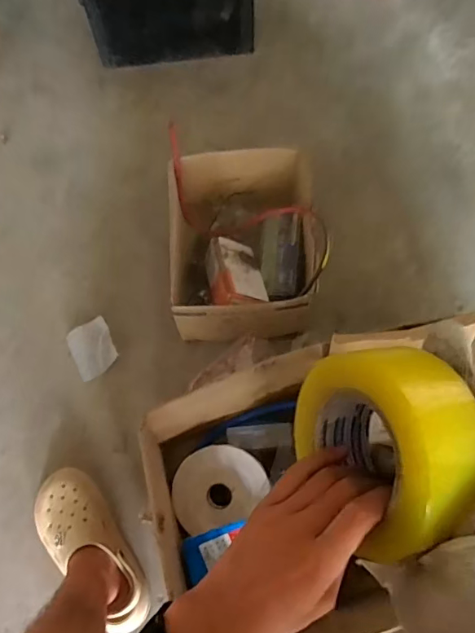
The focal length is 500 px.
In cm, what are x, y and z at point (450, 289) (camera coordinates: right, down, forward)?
(42.8, -4.6, 103.9)

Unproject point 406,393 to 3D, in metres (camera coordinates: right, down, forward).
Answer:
(0.089, 0.042, 0.260)

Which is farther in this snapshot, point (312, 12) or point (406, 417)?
point (312, 12)

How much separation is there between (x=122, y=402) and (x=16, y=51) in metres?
1.15

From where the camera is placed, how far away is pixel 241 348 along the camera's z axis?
38.58 inches

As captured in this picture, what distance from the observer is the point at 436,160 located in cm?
129.1

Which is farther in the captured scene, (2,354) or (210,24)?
(210,24)

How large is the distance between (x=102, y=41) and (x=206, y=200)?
0.59m

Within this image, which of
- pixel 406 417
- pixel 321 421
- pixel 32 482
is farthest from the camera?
pixel 32 482

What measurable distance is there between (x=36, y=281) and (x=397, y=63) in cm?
108.4

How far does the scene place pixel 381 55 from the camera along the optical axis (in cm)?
145.7

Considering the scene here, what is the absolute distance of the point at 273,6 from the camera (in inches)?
61.27

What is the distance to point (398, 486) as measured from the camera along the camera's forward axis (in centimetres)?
26.5

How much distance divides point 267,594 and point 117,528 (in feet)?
2.14

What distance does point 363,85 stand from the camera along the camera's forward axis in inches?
55.56

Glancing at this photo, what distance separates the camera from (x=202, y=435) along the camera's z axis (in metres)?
0.86

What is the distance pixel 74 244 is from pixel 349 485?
1033 mm

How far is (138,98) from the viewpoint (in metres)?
1.41

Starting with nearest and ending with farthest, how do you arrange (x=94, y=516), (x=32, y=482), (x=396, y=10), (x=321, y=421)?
(x=321, y=421)
(x=94, y=516)
(x=32, y=482)
(x=396, y=10)

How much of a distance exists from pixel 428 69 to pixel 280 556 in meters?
1.44

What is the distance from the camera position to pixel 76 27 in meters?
1.57

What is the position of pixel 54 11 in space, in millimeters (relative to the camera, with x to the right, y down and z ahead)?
(-538, -874, 1620)

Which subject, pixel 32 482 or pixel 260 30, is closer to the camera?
pixel 32 482
